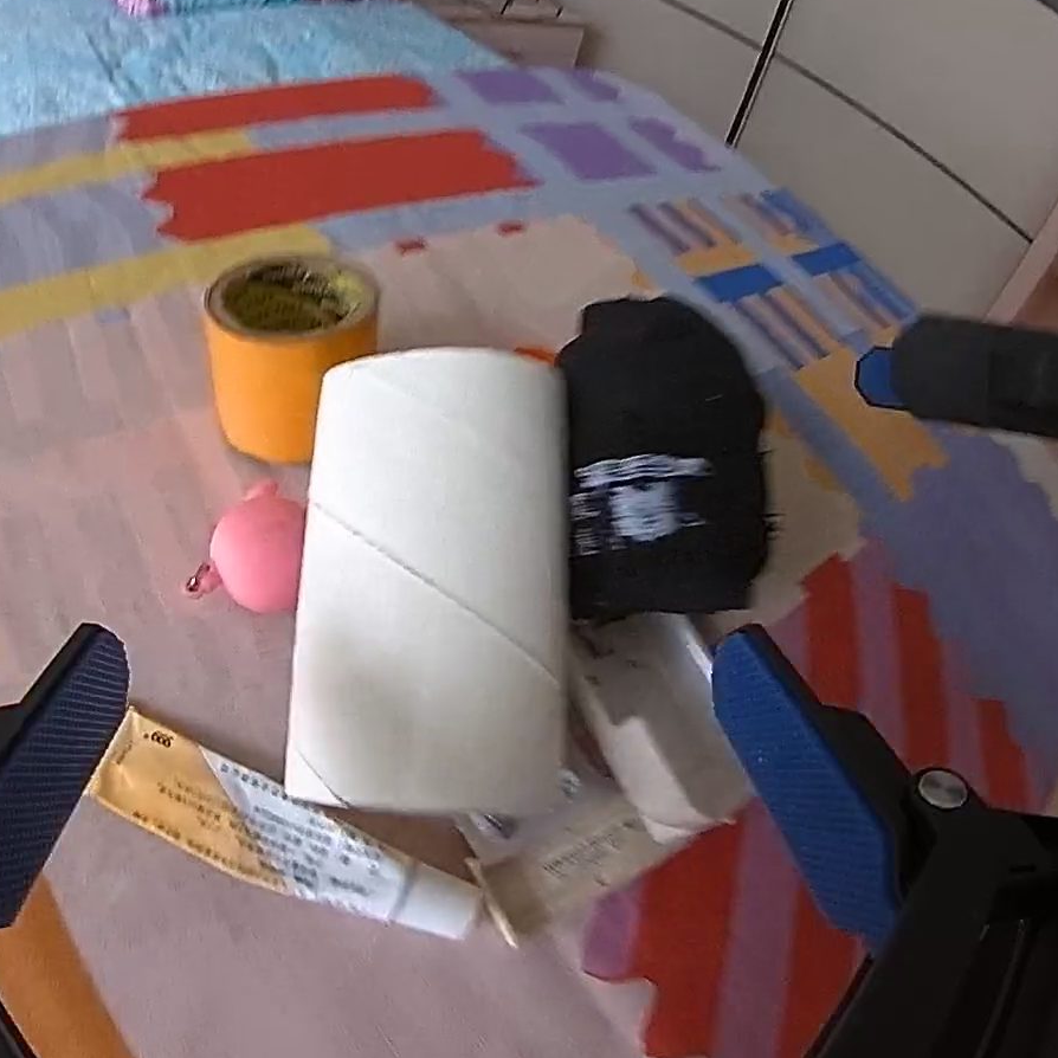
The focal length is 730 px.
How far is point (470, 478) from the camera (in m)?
0.149
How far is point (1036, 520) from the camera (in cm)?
26.0
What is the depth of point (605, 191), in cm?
34.9
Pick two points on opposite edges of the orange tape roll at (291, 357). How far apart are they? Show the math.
Physical span ≈ 6.1 cm
Edge pixels: (285, 465), (293, 252)
Span in the image = sqrt((293 - 285)^2 + (465 - 252)^2) = 213 px
